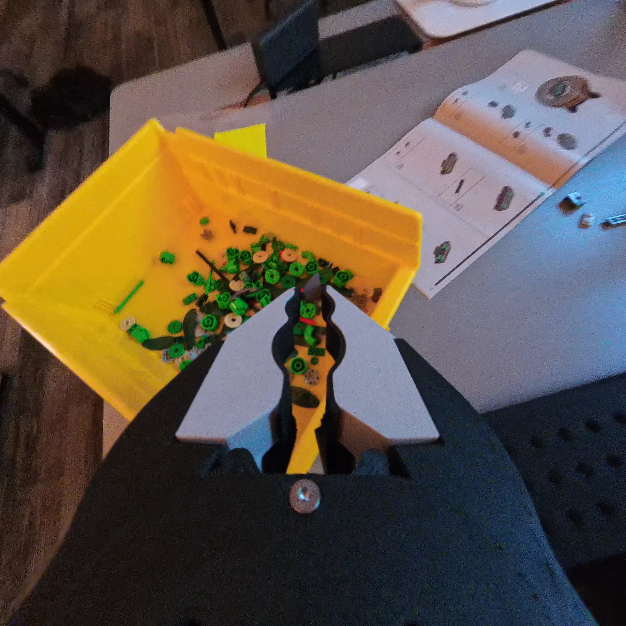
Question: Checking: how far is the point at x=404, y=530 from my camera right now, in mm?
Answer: The point at x=404, y=530 sits about 46 mm away.

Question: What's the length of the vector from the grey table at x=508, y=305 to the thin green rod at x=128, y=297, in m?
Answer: Around 0.407 m.

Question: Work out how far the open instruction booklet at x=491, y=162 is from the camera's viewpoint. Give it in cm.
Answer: Its depth is about 31.0 cm.

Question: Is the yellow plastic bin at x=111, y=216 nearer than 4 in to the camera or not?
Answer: no

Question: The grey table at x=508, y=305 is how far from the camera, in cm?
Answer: Estimated at 25.5 cm.

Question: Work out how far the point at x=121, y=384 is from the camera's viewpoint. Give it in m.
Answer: Somewhere near 0.184 m.

